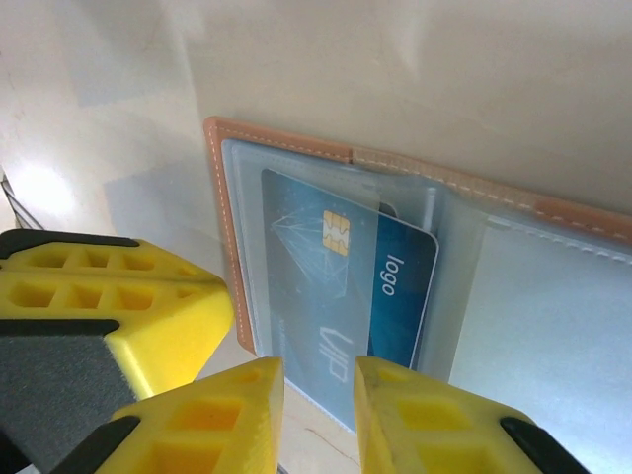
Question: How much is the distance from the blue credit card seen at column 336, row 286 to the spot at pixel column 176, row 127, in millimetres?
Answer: 92 millimetres

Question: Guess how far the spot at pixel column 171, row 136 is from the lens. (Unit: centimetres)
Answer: 15.6 centimetres

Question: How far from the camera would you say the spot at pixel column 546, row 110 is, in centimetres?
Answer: 6.5 centimetres

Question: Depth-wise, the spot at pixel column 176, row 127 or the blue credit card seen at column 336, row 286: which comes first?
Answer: The blue credit card seen at column 336, row 286

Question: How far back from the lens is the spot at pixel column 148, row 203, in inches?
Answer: 7.9 inches

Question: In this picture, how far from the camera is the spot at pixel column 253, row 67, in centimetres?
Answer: 10.8 centimetres

